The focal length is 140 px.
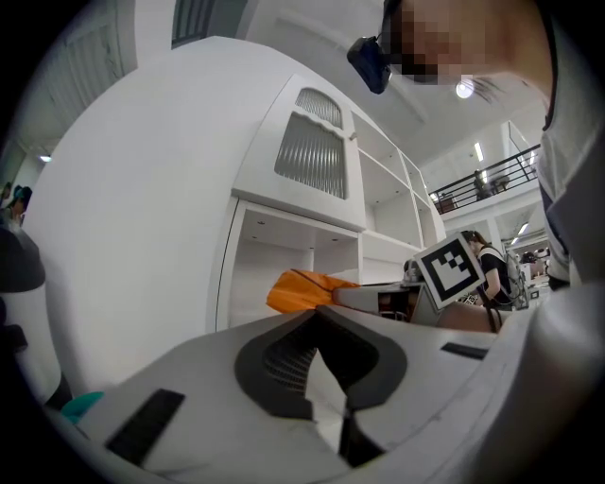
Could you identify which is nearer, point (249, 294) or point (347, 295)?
point (347, 295)

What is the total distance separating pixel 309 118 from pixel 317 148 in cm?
11.2

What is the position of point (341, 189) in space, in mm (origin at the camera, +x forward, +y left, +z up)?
(322, -81, 124)

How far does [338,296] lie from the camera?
8.05 inches

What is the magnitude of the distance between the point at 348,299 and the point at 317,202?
18.6cm

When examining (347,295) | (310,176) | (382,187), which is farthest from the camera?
(382,187)

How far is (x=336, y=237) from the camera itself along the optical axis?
13.71 inches

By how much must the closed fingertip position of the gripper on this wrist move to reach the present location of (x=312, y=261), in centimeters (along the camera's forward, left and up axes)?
(38.4, -1.0, -1.6)

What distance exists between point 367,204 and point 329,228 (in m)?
0.468

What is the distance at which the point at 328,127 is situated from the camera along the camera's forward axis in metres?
0.345

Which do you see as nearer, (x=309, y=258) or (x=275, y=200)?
(x=275, y=200)

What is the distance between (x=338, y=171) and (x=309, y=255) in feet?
0.956

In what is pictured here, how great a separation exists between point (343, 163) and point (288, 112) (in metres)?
0.192

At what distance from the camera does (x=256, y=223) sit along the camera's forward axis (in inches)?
11.33

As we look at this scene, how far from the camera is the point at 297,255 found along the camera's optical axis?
48.2 centimetres

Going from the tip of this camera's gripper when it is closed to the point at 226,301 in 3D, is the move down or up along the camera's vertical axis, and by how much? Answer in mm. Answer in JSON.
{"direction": "down", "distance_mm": 34}

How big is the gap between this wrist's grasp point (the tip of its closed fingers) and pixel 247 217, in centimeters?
21.6

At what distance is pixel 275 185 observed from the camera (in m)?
0.236

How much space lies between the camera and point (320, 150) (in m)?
0.312

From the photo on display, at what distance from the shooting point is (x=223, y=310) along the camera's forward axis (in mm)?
177

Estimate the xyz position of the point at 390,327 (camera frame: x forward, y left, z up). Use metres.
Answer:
(0.062, -0.044, -0.045)

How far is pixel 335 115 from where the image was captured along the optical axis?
0.383 meters

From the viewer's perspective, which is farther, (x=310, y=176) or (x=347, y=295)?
(x=310, y=176)

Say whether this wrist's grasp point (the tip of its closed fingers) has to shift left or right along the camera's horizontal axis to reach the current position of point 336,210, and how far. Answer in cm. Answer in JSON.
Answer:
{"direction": "right", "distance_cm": 5.4}

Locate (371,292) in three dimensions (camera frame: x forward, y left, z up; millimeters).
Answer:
(174, -86, -68)

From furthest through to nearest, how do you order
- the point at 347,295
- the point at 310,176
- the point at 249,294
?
the point at 249,294
the point at 310,176
the point at 347,295

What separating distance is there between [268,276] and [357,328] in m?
0.390
